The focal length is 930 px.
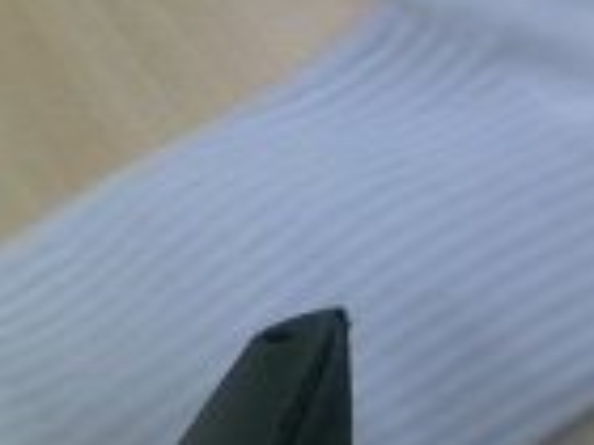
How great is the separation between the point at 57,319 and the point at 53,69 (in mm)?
44

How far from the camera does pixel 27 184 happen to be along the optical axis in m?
0.16

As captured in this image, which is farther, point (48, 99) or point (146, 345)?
point (48, 99)

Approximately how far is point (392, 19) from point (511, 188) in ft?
0.12

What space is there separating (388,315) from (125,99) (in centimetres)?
5.8

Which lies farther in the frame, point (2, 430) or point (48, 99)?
point (48, 99)

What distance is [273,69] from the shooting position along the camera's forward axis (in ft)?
0.51

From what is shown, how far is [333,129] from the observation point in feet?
0.49

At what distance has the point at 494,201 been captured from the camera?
0.453ft

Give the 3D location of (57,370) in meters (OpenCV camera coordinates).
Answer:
(-0.034, 0.022, 0.144)

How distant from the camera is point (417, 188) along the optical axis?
0.463 feet

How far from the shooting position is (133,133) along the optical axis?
15.8 centimetres

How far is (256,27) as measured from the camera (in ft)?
0.53

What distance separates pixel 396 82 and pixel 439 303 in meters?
0.04

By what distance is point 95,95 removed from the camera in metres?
0.16

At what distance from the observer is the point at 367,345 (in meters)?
0.13

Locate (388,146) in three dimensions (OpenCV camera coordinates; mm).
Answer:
(15, -12, 145)

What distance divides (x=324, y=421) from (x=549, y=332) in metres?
0.05

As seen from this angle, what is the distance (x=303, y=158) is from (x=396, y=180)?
0.59 inches

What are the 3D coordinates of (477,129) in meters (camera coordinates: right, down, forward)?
(0.028, -0.015, 0.143)
